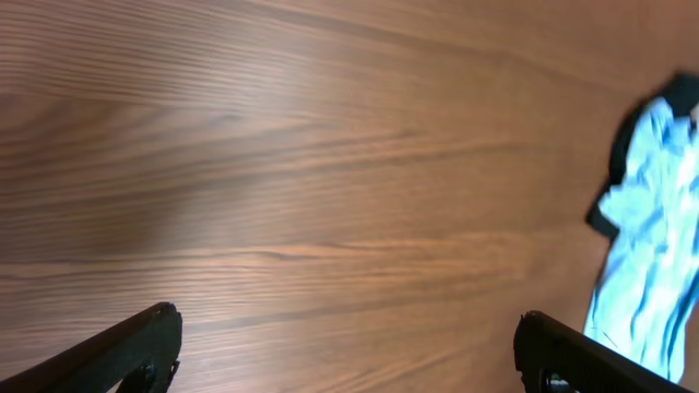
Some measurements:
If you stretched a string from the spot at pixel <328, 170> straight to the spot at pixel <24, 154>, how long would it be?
It's about 23.1 cm.

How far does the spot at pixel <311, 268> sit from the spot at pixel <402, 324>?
About 14.8 cm apart.

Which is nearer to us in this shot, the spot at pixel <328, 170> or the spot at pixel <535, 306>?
That's the spot at pixel <328, 170>.

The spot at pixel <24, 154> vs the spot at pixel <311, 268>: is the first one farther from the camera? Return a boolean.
False

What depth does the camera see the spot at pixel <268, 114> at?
Its depth is about 31.1 cm.

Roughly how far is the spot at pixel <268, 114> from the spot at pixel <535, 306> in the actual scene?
That's roughly 48.0 cm.

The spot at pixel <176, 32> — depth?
The spot at pixel <176, 32> sits about 27.0 cm away.

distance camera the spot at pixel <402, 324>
About 43.0 cm.

